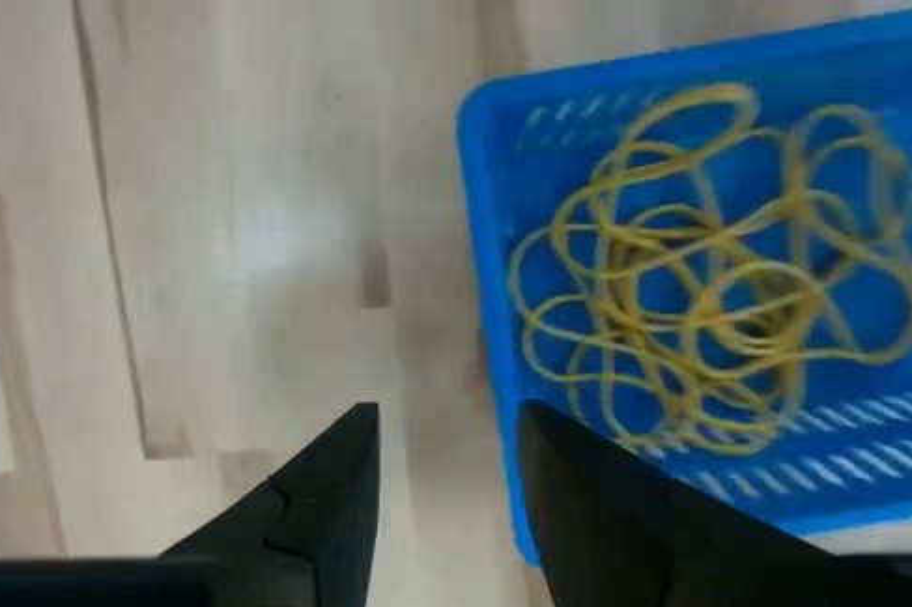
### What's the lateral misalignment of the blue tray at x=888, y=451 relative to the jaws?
right: 12.4 cm

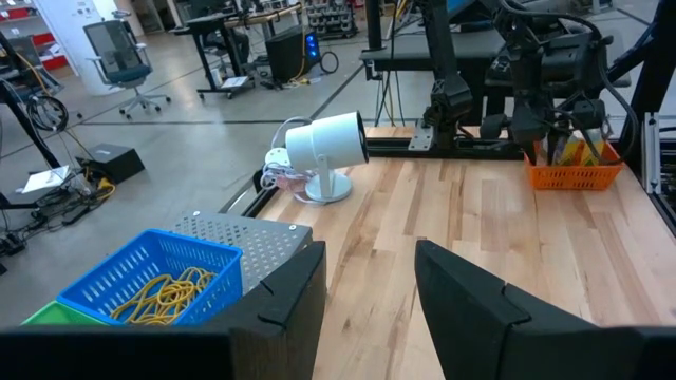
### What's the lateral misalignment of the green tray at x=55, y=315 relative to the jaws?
left: 29.3 cm

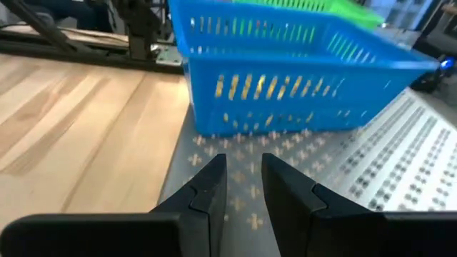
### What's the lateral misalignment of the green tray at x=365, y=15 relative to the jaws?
right: 13.5 cm

